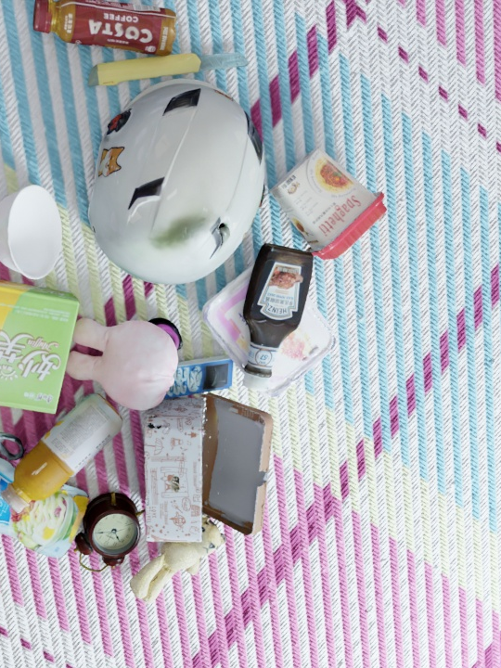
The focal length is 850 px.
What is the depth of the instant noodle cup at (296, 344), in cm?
119.4
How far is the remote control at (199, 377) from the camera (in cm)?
119.6
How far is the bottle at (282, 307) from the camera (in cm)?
114.0
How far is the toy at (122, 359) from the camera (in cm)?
114.4
